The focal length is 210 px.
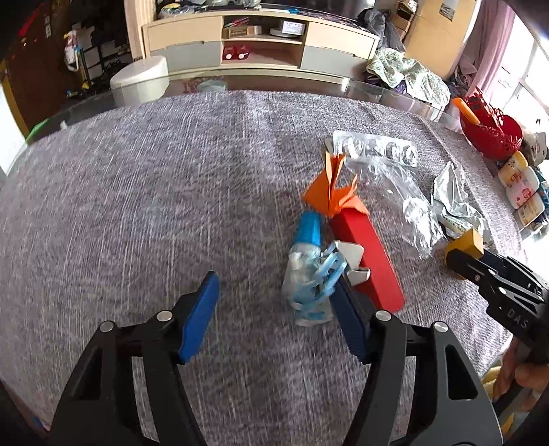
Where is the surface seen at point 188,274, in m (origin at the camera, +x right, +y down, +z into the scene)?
(-0.055, 0.033, 0.122)

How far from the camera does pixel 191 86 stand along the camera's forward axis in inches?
10.52

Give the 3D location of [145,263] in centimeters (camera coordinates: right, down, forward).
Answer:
(-8.7, 2.9, 12.1)

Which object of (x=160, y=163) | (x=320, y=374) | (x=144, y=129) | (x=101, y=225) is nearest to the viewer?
(x=320, y=374)

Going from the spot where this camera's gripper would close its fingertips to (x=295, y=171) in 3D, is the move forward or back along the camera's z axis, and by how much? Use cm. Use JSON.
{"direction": "forward", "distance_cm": 4.7}

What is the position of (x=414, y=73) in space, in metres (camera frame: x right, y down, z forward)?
(0.993, -1.054, 0.987)

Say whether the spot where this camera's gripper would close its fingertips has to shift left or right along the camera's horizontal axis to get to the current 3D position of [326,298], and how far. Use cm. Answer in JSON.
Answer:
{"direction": "right", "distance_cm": 2.7}

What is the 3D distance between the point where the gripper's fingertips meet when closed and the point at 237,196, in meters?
0.07

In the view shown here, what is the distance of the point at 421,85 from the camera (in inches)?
40.00

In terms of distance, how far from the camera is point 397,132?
0.25 metres

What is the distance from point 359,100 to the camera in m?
0.29

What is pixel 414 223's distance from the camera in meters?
0.14

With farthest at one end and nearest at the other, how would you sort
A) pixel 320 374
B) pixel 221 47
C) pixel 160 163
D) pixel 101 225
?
pixel 221 47
pixel 160 163
pixel 101 225
pixel 320 374

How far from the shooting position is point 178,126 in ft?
0.64

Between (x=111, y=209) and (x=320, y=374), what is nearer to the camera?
(x=320, y=374)

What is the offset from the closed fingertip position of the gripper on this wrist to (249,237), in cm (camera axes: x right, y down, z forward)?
(-1.7, -2.4, 0.9)

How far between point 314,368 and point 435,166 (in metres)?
0.28

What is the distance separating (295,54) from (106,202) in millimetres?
1488

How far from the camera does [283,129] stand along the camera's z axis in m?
0.21

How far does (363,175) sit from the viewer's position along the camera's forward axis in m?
0.18

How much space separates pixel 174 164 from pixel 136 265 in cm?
9.2

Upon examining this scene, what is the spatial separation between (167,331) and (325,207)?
0.11 metres

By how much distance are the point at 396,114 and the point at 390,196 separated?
8.70 inches

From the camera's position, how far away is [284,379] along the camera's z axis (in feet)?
0.31

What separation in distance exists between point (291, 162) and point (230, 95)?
140 mm

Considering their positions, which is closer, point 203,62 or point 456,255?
point 456,255

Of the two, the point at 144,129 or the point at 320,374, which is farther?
the point at 144,129
